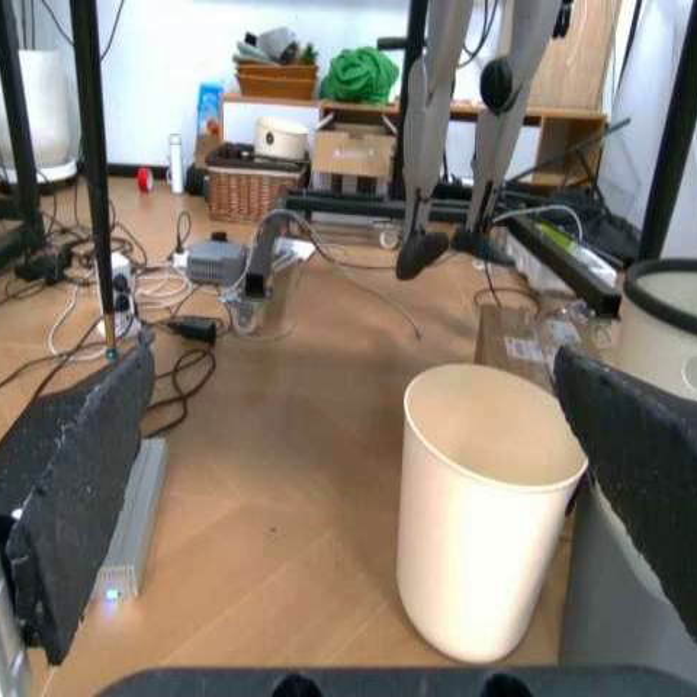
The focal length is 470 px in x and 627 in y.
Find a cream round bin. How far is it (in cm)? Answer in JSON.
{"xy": [494, 463], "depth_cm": 68.3}
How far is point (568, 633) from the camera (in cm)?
58.4
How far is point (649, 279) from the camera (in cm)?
50.1
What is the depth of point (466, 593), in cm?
56.0
